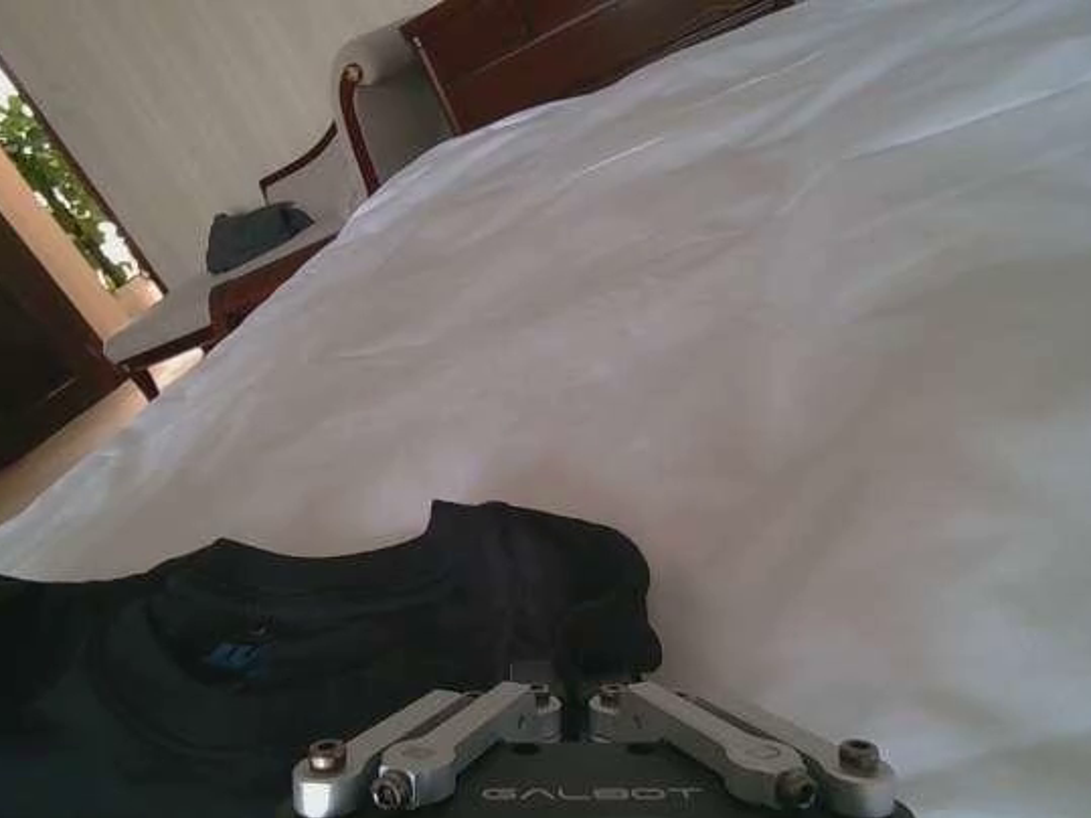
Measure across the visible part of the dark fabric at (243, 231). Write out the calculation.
Real span ≈ 44.1 cm
Edges: (207, 250), (294, 207)
Span in the image = √((294 − 207)² + (250 − 207)²) = 97 px
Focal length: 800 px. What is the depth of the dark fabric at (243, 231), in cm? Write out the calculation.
Depth = focal length × real span ÷ span in the image = 800 × 44.1 ÷ 97 = 363.7 cm
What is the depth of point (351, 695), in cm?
26.0
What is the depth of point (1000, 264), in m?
0.285
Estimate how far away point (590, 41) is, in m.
2.457
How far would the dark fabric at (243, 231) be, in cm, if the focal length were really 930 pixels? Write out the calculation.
Depth = focal length × real span ÷ span in the image = 930 × 44.1 ÷ 97 = 422.8 cm
